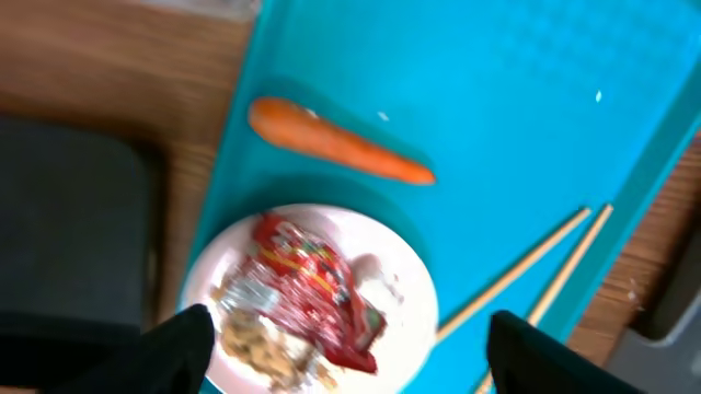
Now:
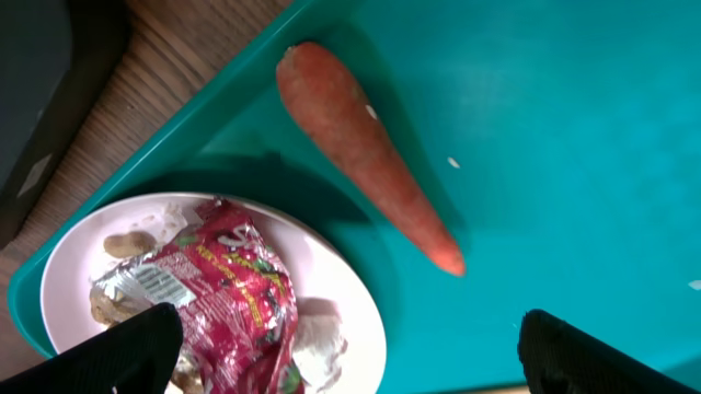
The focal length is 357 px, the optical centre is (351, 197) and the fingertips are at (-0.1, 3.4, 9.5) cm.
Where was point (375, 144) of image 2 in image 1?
[325, 129]
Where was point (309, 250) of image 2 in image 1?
[332, 220]
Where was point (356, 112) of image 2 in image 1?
[302, 117]
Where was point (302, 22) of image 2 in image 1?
[247, 91]
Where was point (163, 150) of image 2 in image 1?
[216, 204]
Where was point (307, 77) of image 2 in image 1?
[265, 115]
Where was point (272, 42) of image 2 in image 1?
[237, 111]
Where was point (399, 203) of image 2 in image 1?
[360, 155]
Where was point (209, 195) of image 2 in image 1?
[252, 216]
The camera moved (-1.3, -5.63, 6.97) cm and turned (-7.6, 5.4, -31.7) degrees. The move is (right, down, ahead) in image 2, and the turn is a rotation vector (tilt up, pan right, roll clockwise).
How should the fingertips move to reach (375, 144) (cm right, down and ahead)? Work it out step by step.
Match in image 1: (325, 129)
Lens distortion: small
Without the rotation = (325, 129) rotated by (7.6, -5.4, 31.7) degrees = (346, 67)
Parallax in y = 67 − 144 = -77 px
Pixels from centre = 67 − 197 = -130 px
Depth = (focal length × move down − pixels from centre × move ahead) ÷ parallax = (357 × (-5.63) − (-130) × 6.97) ÷ (-77) = (-2009.91 − (-906.1)) ÷ (-77) = -1103.81 ÷ (-77) = 14.3 cm
Right of the camera = (x − centre x) × depth ÷ focal length = (375 − 351) × 14.3 ÷ 357 = 1.0 cm
Down from the camera = (y − centre y) × depth ÷ focal length = (144 − 197) × 14.3 ÷ 357 = -2.1 cm
From the fingertips = (right, down, depth) − fingertips = (1.0, -2.1, 14.3) − (-0.1, 3.4, 9.5) = (1.1, -5.5, 4.8) cm
Would closing now pinch that exact spot? no
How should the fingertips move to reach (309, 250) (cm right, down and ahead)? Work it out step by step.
Match in image 1: (332, 220)
Lens distortion: small
Without the rotation = (332, 220) rotated by (7.6, -5.4, 31.7) degrees = (303, 152)
Parallax in y = 152 − 250 = -98 px
Pixels from centre = 152 − 197 = -45 px
Depth = (focal length × move down − pixels from centre × move ahead) ÷ parallax = (357 × (-5.63) − (-45) × 6.97) ÷ (-98) = (-2009.91 − (-313.65)) ÷ (-98) = -1696.26 ÷ (-98) = 17.3 cm
Right of the camera = (x − centre x) × depth ÷ focal length = (309 − 351) × 17.3 ÷ 357 = -2.0 cm
Down from the camera = (y − centre y) × depth ÷ focal length = (250 − 197) × 17.3 ÷ 357 = 2.6 cm
From the fingertips = (right, down, depth) − fingertips = (-2.0, 2.6, 17.3) − (-0.1, 3.4, 9.5) = (-1.9, -0.8, 7.8) cm
Would closing now pinch that exact spot? no
